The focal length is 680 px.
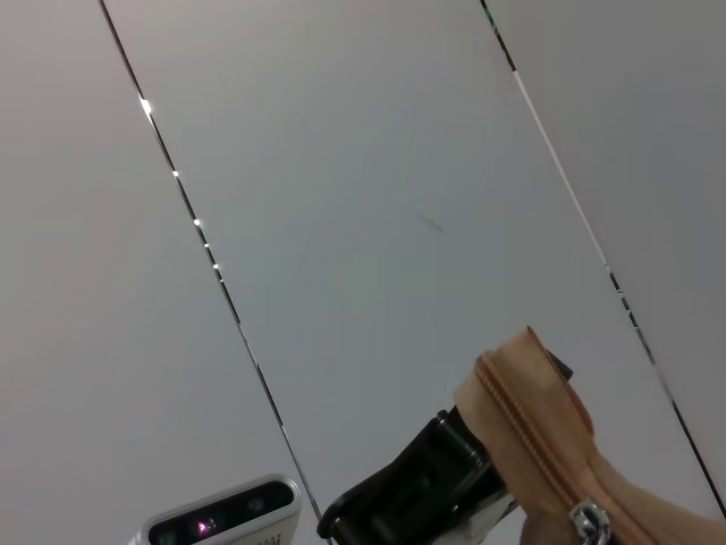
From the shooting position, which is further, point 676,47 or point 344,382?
point 344,382

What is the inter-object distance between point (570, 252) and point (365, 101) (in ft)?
0.912

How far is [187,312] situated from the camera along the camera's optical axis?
0.701 metres

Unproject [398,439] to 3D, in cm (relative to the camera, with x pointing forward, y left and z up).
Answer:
(71.3, -2.9, -17.2)

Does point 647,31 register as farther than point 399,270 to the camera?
No

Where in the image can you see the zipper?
[533,436]

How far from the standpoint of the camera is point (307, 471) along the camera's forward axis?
69.8 centimetres

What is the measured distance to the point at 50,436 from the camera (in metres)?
0.672

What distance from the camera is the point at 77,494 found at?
0.670 meters

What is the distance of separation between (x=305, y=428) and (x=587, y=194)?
15.34 inches

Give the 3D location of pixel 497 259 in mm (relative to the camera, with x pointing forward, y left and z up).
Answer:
(747, -138, 16)

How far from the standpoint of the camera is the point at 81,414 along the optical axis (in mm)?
678

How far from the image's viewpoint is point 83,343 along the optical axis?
0.686 m

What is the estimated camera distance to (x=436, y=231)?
74.3 cm

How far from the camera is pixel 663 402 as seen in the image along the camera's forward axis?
748mm

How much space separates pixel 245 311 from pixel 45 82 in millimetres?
311

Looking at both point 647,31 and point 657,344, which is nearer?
point 647,31

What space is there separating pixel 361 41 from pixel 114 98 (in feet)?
0.882
